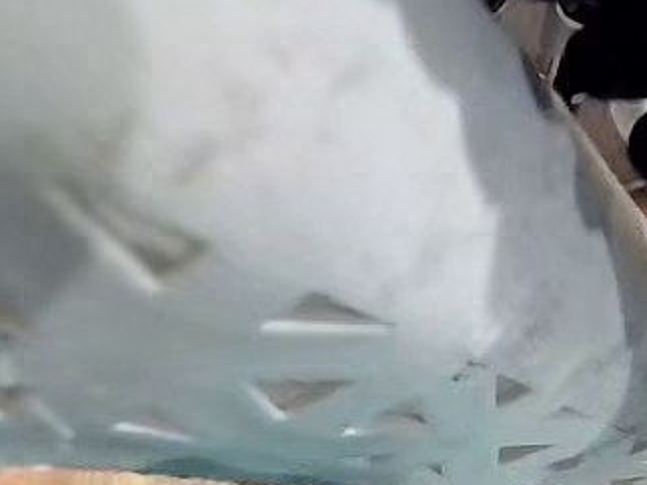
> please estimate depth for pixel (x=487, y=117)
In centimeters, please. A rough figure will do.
The depth of pixel (x=487, y=117) is 6 cm.
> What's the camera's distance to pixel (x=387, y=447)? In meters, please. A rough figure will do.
The depth of pixel (x=387, y=447) is 0.08 m.
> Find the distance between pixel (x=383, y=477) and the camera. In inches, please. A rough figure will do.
Along the camera's viewing axis, pixel (x=383, y=477) is 4 in out.
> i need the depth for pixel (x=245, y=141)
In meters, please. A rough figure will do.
Measured from the camera, pixel (x=245, y=141) is 0.05 m away.
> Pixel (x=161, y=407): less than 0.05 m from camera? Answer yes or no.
No.
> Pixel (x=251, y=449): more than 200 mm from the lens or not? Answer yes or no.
No.
